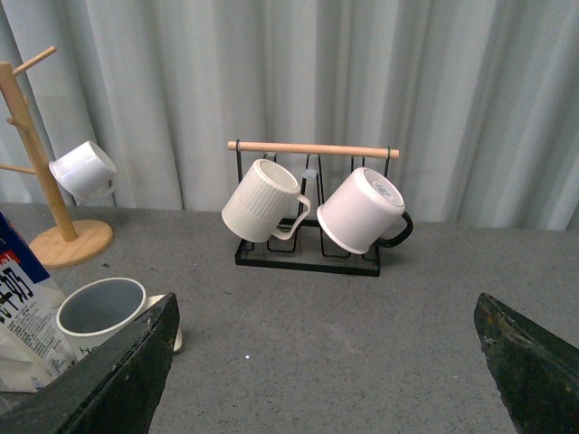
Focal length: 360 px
Give the depth of point [112, 72] relative to the camera. Answer in centimetres.
57.0
Give me the range from the camera to point [319, 249]. Answer in centimetres.
59.9
Point to any cup, then give the depth in centimetres.
[99, 312], 38.6 cm
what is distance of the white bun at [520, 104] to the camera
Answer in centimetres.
no white bun in this image
